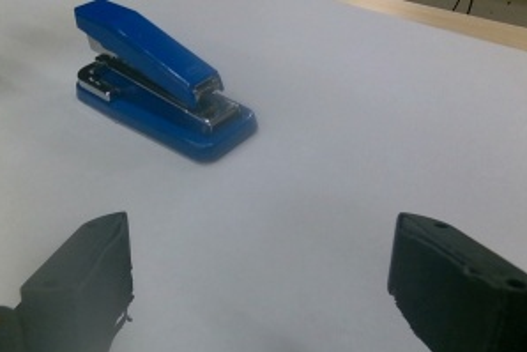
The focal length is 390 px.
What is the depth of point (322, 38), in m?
0.317
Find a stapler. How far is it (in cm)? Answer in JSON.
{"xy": [147, 84], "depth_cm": 23.5}
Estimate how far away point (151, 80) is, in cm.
23.5
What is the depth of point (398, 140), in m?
0.222
